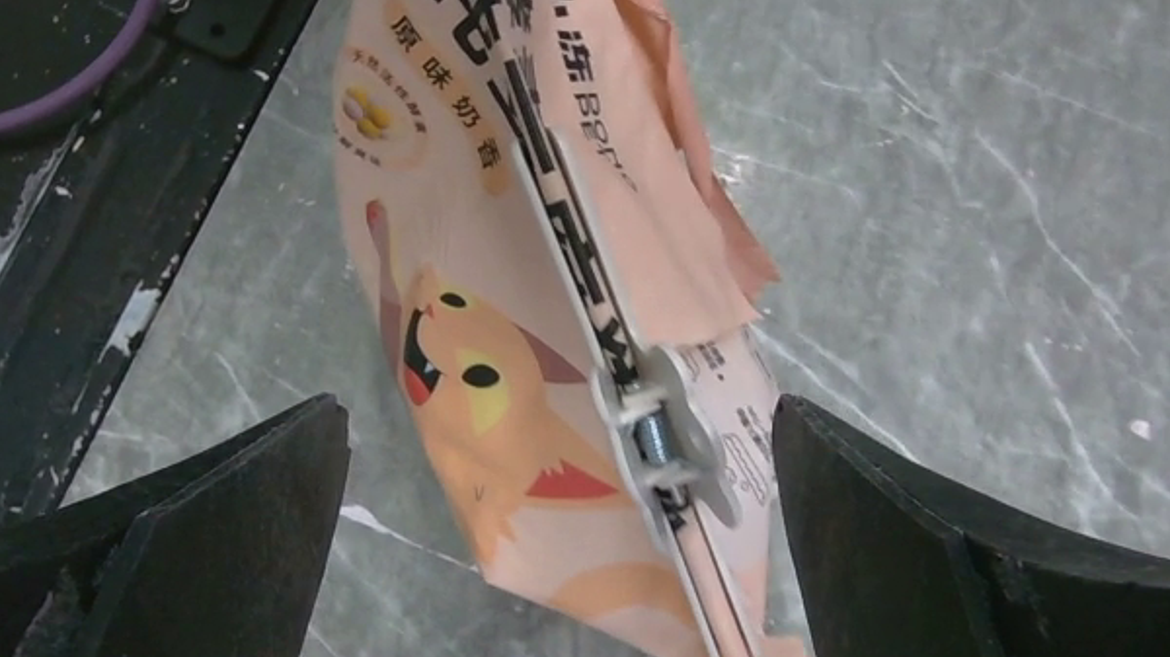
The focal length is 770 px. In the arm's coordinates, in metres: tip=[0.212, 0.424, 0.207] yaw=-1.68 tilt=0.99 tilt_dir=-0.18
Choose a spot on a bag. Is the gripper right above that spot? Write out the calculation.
Bag: pixel (472, 14)
Spot straight below the gripper: (540, 416)
Error right in the picture ≈ -0.019 m
Error up in the picture ≈ 0.092 m
Picture right, in the arm's axes = (cos(yaw), sin(yaw)) = (cos(-1.68), sin(-1.68)) = (-0.109, -0.994)
Picture up, in the arm's axes = (-sin(yaw), cos(yaw)) = (0.994, -0.109)
Move = error right · picture right + error up · picture up = -0.019 · (-0.109, -0.994) + 0.092 · (0.994, -0.109) = (0.094, 0.009) m
New position = tip + move = (0.212, 0.424) + (0.094, 0.009) = (0.306, 0.433) m
Length of the move = √(0.094² + 0.009²) = 0.094 m
Lined up (within 0.02 m)? 0.094 ≥ 0.02, so no
